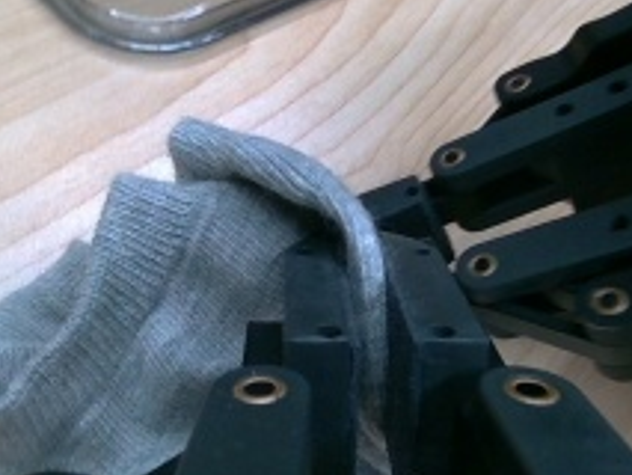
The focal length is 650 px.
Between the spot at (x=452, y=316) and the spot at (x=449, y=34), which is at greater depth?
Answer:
The spot at (x=449, y=34).
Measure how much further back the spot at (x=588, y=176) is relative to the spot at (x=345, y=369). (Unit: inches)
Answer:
About 2.6 inches.
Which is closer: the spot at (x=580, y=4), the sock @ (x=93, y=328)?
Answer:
The sock @ (x=93, y=328).
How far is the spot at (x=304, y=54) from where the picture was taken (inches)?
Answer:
About 8.2 inches.
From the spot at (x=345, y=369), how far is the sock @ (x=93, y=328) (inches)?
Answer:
About 1.8 inches.
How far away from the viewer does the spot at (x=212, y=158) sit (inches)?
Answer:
About 4.0 inches.
